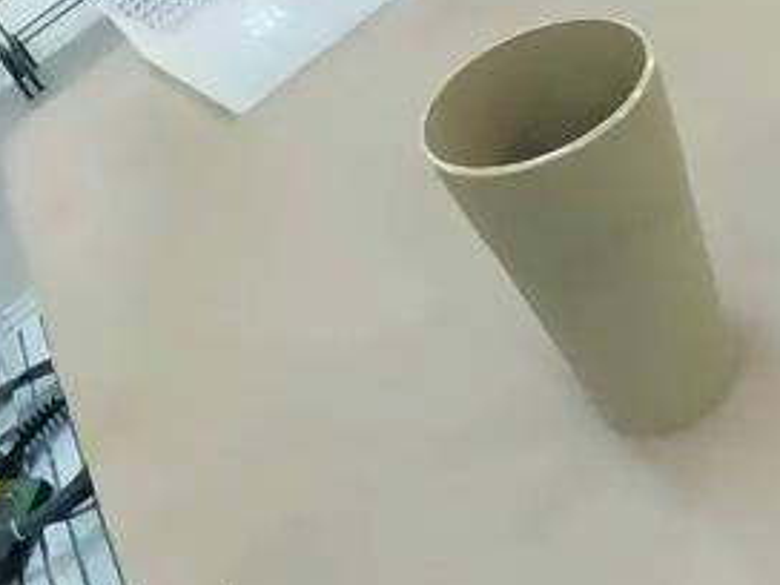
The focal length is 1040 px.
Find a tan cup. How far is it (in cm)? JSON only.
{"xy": [603, 222], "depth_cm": 33.7}
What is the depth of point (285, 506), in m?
0.485
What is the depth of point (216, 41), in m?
0.743
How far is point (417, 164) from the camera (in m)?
0.641
